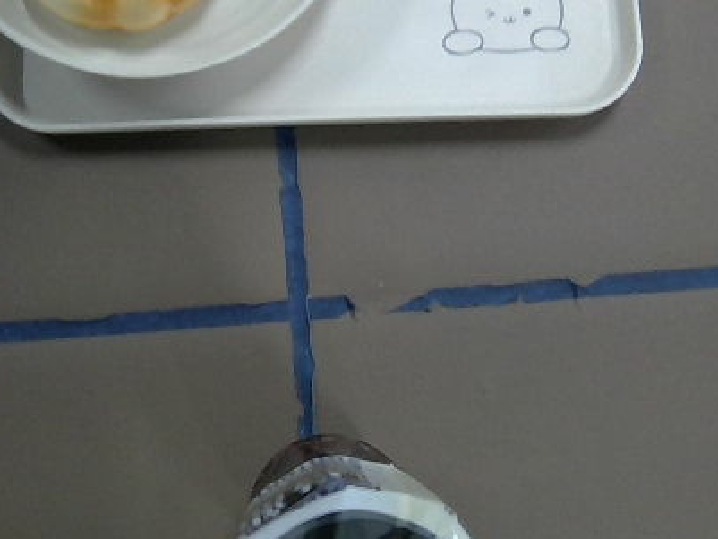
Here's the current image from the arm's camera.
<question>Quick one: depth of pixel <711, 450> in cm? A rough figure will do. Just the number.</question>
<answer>38</answer>
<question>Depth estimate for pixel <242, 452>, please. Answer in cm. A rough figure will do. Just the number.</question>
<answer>37</answer>
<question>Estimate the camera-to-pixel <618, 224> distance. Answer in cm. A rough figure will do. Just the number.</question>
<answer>39</answer>
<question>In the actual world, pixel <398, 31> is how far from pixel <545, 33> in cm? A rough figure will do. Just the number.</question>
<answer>7</answer>
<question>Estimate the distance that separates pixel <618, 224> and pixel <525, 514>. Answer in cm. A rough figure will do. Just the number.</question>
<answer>14</answer>
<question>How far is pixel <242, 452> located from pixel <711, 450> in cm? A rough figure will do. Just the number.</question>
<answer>21</answer>
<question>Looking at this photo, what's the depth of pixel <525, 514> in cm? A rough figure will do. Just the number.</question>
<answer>37</answer>
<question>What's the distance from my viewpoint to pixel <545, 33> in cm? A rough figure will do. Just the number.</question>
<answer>40</answer>
